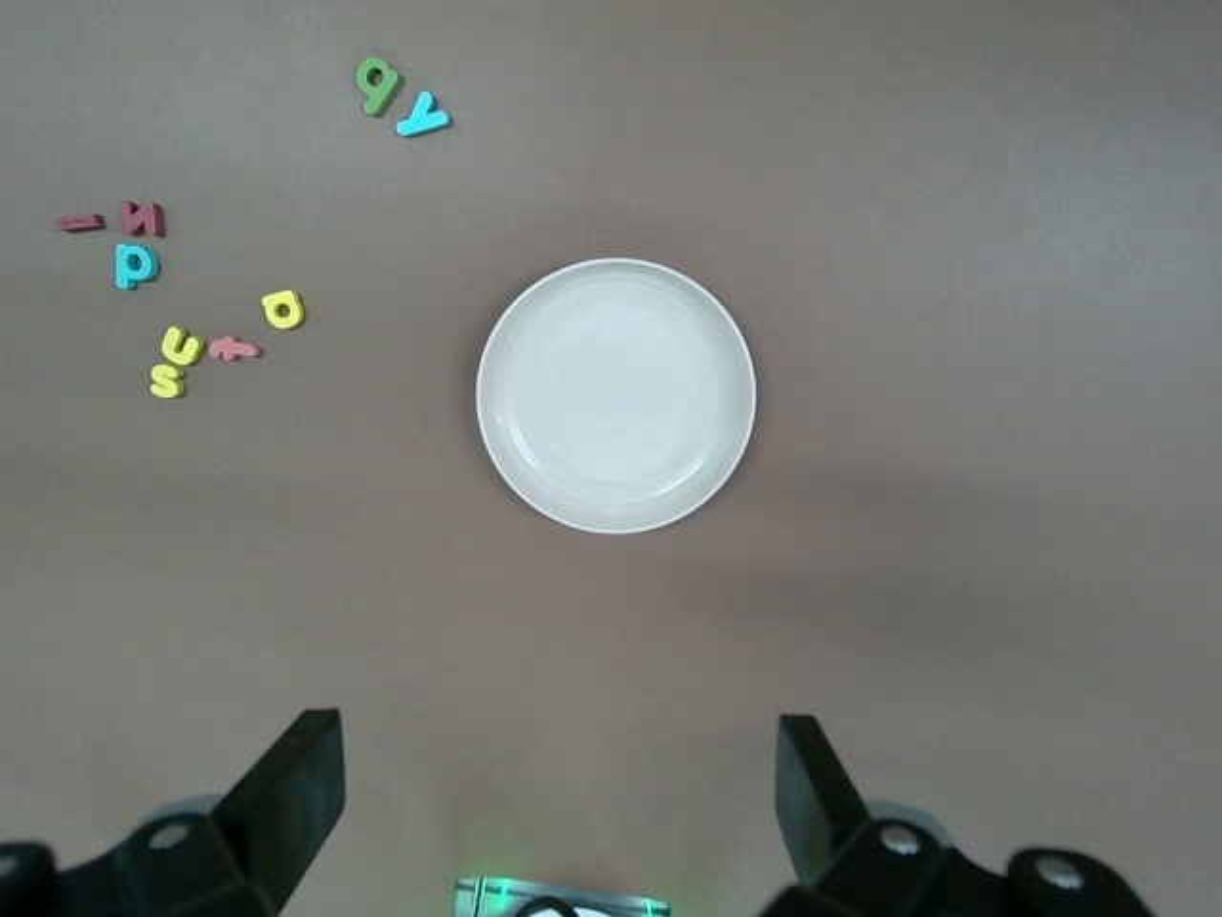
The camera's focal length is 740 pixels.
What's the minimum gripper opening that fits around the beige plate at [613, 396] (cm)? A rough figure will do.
20 cm

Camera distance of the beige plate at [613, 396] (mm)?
544 mm

